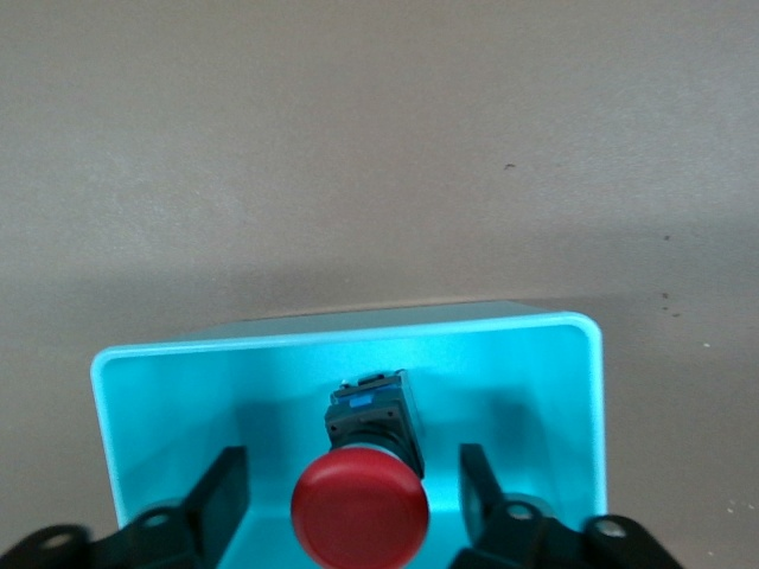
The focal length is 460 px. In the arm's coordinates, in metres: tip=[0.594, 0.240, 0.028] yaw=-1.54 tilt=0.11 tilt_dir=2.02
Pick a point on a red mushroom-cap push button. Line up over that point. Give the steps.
Red mushroom-cap push button: at (359, 511)
Where the gripper would land: (354, 463)
Gap right in the picture: about 0.008 m
Gap up in the picture: about 0.009 m, ignoring height (the point only appears below the landing spot because of the viewpoint)
Picture right, in the arm's axes = (cos(yaw), sin(yaw)) = (cos(-1.54), sin(-1.54)) = (0.031, -1.000)
Picture up, in the arm's axes = (-sin(yaw), cos(yaw)) = (1.000, 0.031)
Move = gap right * picture right + gap up * picture up = 0.008 * (0.031, -1.000) + 0.009 * (1.000, 0.031) = (0.009, -0.008) m
New position = tip + move = (0.594, 0.240) + (0.009, -0.008) = (0.603, 0.232) m
Length of the move = sqrt(0.009^2 + (-0.008)^2) = 0.012 m
Lined up before moving (within 0.02 m)? 0.012 < 0.02, so yes
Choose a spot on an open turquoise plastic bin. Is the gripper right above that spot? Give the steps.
Open turquoise plastic bin: at (556, 356)
Where the gripper would land: (354, 463)
Gap right in the picture: about 0.068 m
Gap up in the picture: about 0.040 m
Picture right, in the arm's axes = (cos(yaw), sin(yaw)) = (cos(-1.54), sin(-1.54)) = (0.031, -1.000)
Picture up, in the arm's axes = (-sin(yaw), cos(yaw)) = (1.000, 0.031)
Move = gap right * picture right + gap up * picture up = 0.068 * (0.031, -1.000) + 0.040 * (1.000, 0.031) = (0.042, -0.067) m
New position = tip + move = (0.594, 0.240) + (0.042, -0.067) = (0.636, 0.173) m
Length of the move = sqrt(0.042^2 + (-0.067)^2) = 0.079 m
Lined up (within 0.02 m)? 0.079 >= 0.02, so no
